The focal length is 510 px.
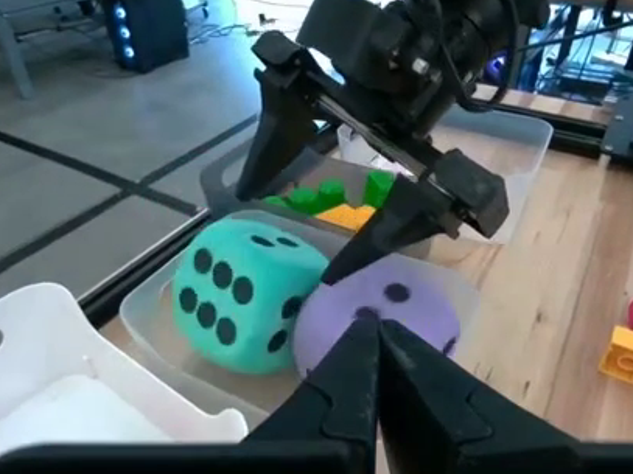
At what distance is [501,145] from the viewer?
0.66m

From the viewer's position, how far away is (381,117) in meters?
0.28

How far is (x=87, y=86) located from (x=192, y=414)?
3.61 meters

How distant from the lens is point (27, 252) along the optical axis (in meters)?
1.96

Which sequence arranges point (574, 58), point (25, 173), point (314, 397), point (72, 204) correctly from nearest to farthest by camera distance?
1. point (314, 397)
2. point (72, 204)
3. point (25, 173)
4. point (574, 58)

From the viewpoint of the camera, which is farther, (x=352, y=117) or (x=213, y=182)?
(x=213, y=182)

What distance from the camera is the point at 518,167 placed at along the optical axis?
0.61 m

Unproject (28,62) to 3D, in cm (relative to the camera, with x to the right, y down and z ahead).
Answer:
(-209.6, -126.8, 376.7)

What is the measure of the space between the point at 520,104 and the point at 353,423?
807 millimetres

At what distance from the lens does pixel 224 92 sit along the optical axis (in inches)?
129.21

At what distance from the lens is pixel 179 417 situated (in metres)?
0.29

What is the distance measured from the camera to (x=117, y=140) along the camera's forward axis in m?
2.74

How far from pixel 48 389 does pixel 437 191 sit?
0.29 m

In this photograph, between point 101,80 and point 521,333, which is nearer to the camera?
point 521,333

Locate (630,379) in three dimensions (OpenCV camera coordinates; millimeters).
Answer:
(227, 103, 349)

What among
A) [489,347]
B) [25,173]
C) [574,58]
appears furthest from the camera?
[574,58]

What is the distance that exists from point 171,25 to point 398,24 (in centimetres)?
388.1

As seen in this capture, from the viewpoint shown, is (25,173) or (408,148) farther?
(25,173)

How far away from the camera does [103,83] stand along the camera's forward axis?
3425 mm

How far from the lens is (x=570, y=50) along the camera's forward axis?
8.738 feet

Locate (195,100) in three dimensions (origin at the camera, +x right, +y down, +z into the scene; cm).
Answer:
(-74.6, -84.3, 316.7)

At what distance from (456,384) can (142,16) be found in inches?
153.59

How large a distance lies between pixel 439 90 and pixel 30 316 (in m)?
0.29
